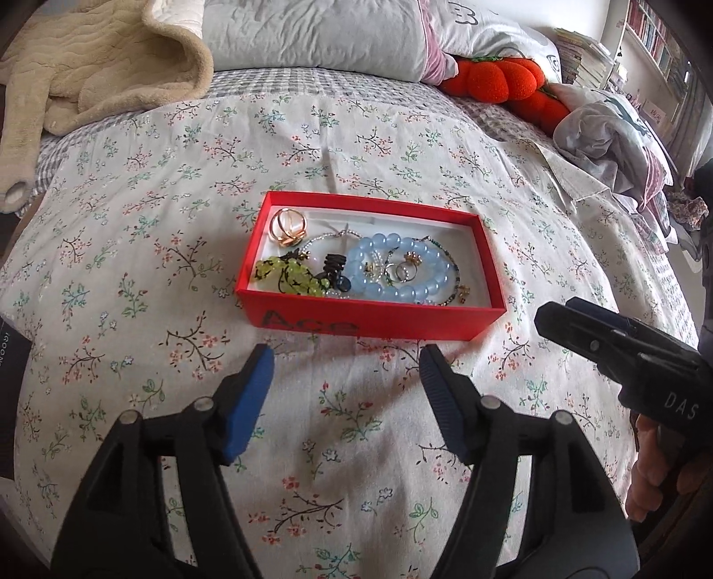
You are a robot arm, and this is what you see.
### What's the camera's distance to pixel <452, 316>? Roughly is fine.
170 mm

### Please report the distance between the lens and pixel <481, 287>. Roughly is fine.
190 mm

### If I'm looking through this camera, how far away is pixel <307, 393>? Roughly is fine.
176 mm

### Is pixel <510, 165> at less than 200 mm from the camera? True or false?
False

### What distance separates pixel <314, 511> from the camera? Roughly is fine.
126 mm

### How far from the camera would you say pixel <228, 438> is? Roughly is fine.
61 mm

